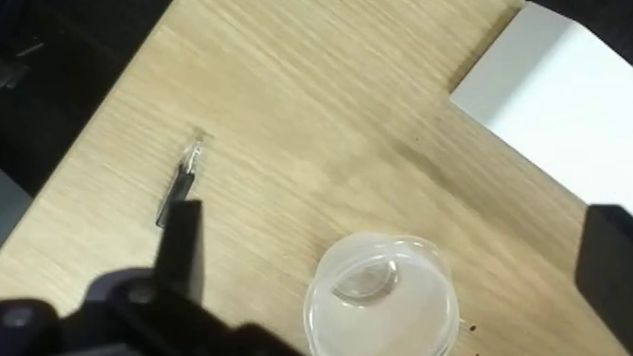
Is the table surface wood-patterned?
yes
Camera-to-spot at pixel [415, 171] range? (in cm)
approx. 47.6 centimetres
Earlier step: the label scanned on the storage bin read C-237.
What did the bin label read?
C-237
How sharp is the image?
somewhat soft and blurry
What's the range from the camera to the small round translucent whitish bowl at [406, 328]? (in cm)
approx. 44.9 centimetres
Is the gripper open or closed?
open
